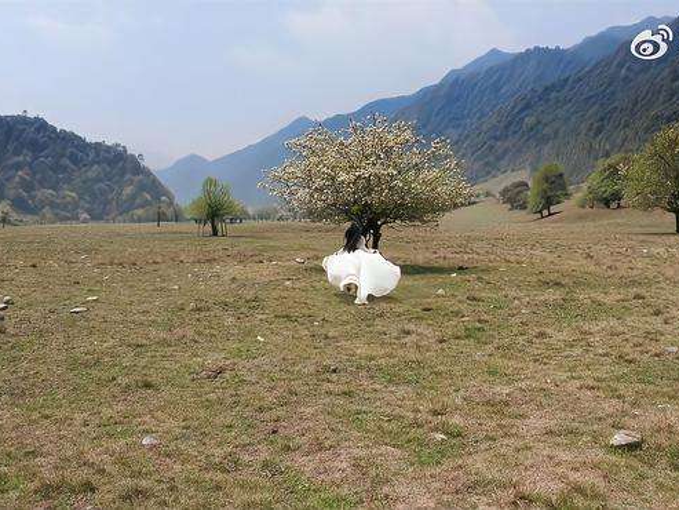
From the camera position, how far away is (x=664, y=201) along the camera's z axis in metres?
63.8

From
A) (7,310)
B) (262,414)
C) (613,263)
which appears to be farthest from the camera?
(613,263)

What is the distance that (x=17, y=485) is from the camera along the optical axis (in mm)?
8514

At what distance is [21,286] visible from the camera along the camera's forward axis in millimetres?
27523

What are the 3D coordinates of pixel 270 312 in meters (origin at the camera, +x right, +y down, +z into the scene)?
(-2.29, 1.91, 20.23)

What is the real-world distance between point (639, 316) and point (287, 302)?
39.1ft

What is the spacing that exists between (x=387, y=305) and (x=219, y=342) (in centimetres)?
694

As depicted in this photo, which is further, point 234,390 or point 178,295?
point 178,295

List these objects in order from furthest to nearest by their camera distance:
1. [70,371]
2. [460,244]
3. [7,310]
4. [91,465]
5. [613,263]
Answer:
[460,244], [613,263], [7,310], [70,371], [91,465]

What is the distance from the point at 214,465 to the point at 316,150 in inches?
1047

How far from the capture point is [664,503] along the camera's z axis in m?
7.06

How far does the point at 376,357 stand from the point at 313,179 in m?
19.1

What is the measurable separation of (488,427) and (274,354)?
6464mm

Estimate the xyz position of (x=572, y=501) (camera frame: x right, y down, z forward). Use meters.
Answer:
(2.84, 3.00, 7.12)

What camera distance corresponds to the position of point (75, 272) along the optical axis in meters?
33.5

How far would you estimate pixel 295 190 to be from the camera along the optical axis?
33830 millimetres

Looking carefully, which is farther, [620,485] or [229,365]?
[229,365]

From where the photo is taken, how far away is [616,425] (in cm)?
959

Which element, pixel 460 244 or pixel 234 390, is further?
pixel 460 244

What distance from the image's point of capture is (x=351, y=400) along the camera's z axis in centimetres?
1145

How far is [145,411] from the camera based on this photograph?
36.8 feet

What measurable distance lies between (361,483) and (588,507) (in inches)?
114

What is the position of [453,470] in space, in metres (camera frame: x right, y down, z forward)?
(1.60, 3.02, 8.28)
